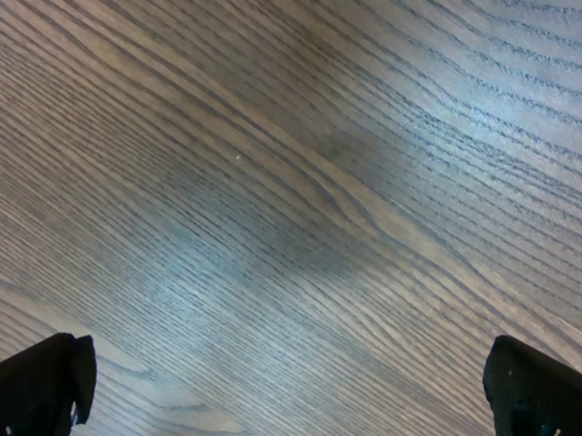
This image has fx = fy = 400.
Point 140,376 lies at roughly 0.23 meters from the camera.
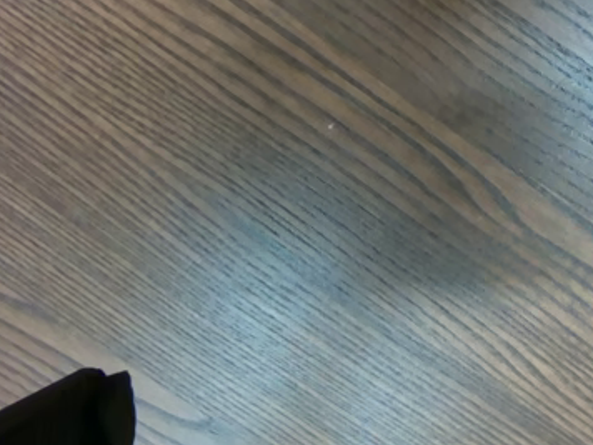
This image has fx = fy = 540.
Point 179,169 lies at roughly 0.21 meters from the camera.
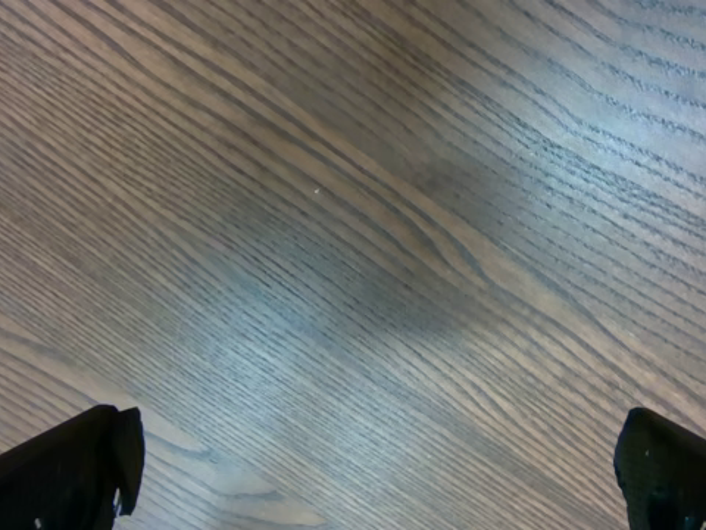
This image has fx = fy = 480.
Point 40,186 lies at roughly 0.21 meters from the camera.
